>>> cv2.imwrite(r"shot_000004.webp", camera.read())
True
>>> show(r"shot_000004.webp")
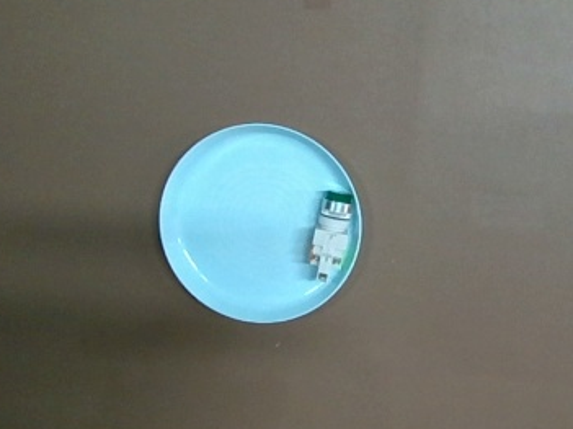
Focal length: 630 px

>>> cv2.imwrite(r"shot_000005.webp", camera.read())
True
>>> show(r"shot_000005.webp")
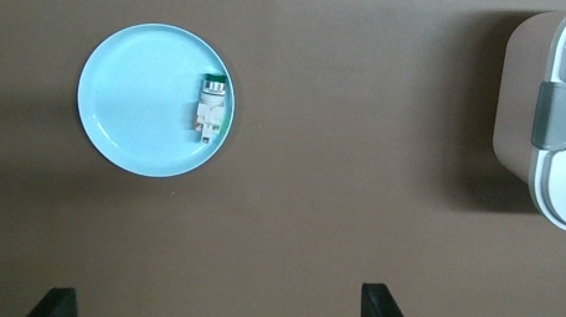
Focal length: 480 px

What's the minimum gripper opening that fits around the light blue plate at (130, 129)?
0.188m.

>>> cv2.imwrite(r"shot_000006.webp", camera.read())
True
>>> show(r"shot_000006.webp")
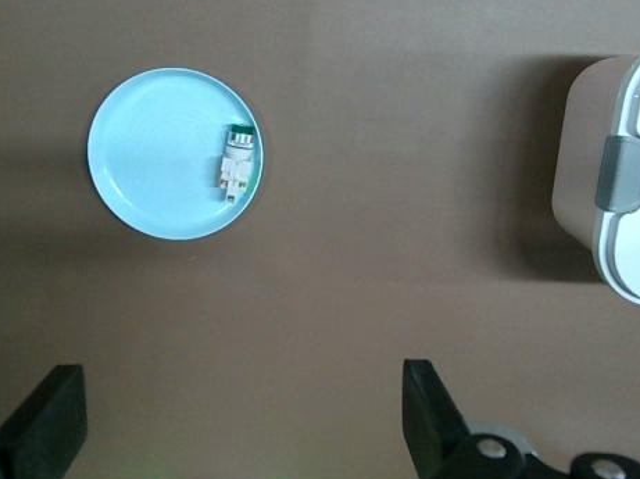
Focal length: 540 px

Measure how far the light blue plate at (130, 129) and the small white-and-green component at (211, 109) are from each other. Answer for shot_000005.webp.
0.111m.

